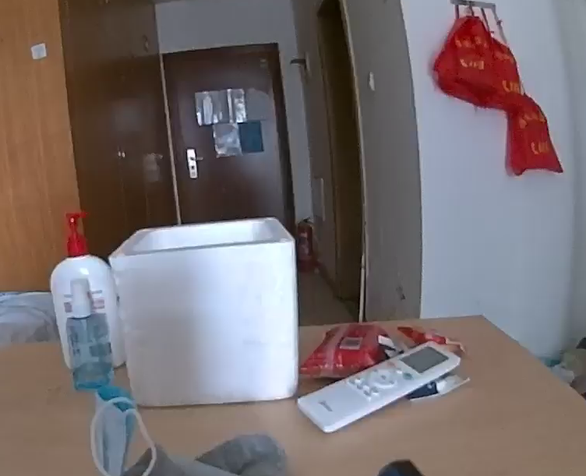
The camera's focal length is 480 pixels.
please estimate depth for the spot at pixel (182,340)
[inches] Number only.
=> 17.2
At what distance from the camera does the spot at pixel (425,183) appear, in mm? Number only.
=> 1693
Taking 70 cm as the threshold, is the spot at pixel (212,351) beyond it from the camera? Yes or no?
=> no
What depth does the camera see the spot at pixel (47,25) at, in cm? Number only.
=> 155.4
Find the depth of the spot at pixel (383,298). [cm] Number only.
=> 225.7
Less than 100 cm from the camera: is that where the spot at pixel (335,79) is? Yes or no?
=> no
